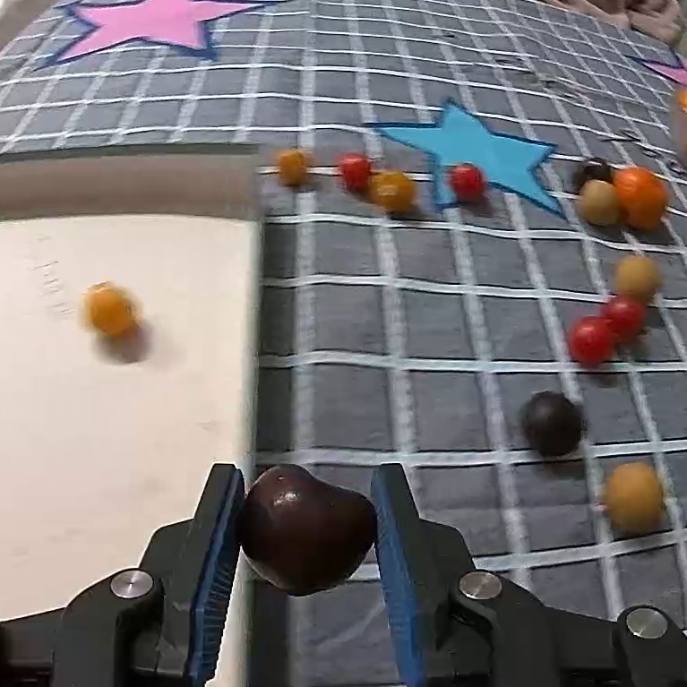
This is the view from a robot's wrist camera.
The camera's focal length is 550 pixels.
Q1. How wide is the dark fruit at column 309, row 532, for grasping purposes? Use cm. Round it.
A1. The dark fruit at column 309, row 532: about 3 cm.

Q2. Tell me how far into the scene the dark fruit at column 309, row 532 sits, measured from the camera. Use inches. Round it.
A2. Somewhere near 4 in.

